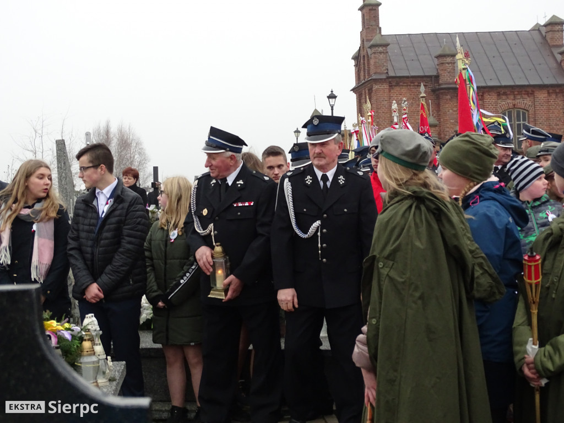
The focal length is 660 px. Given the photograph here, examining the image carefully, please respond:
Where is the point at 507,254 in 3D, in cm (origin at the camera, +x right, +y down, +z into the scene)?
(119, 23, 349)

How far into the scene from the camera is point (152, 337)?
571 cm

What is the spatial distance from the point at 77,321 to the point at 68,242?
133 centimetres

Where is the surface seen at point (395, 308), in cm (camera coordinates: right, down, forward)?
(50, 43, 289)

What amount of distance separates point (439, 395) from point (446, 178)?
4.17ft

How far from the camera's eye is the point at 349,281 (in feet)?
15.4

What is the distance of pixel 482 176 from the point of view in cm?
355

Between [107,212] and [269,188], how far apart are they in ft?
4.31

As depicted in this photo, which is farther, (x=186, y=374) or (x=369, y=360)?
(x=186, y=374)

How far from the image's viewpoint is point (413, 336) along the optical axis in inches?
113

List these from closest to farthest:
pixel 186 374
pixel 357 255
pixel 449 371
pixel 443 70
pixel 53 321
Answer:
1. pixel 449 371
2. pixel 53 321
3. pixel 357 255
4. pixel 186 374
5. pixel 443 70

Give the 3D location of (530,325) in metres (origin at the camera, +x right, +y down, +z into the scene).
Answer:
(1.28, 0.58, 3.39)

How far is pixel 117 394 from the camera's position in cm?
387

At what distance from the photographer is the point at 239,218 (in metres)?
5.08

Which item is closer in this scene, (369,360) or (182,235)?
(369,360)

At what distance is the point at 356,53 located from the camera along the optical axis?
5300 cm

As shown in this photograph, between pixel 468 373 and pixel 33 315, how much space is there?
6.98 ft

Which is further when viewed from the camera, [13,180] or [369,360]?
[13,180]

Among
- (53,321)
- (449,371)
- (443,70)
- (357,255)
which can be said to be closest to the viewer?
(449,371)

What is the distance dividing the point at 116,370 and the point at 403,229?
6.92 ft

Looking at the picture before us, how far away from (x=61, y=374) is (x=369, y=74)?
49235mm

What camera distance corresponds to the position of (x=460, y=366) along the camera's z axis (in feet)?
9.61

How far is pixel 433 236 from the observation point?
2.95m
